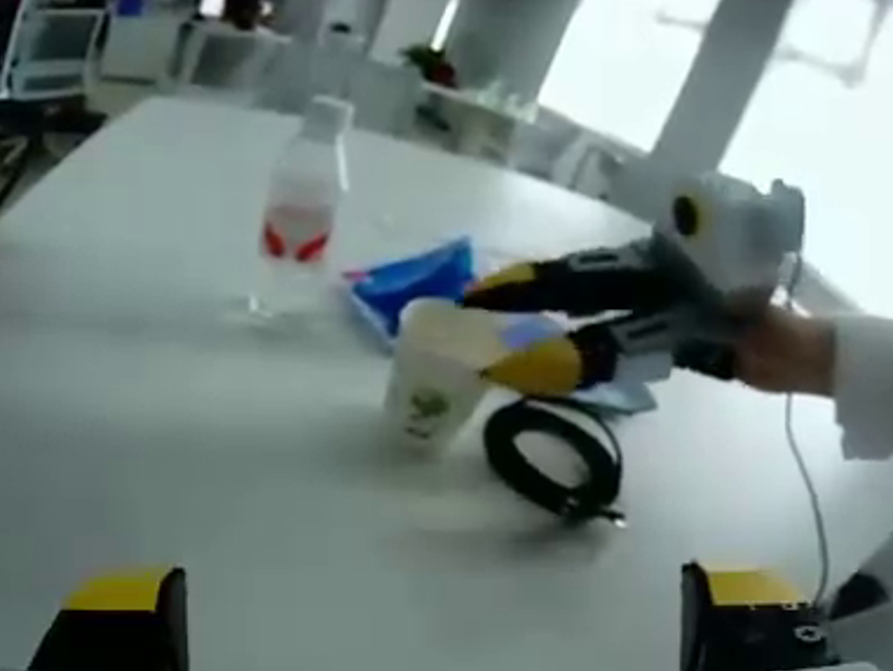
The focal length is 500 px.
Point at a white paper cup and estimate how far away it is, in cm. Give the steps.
Position in the image: (446, 341)
Edge pixels: (394, 360), (485, 391)
Size in the image = sqrt((485 - 394)^2 + (391 - 360)^2) = 96 px
True size ≈ 5.7 cm
Distance = focal length * true size / size in the image = 500 * 5.7 / 96 = 29.7 cm
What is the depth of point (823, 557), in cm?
36.4
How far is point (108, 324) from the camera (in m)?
0.316
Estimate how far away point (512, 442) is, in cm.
35.2
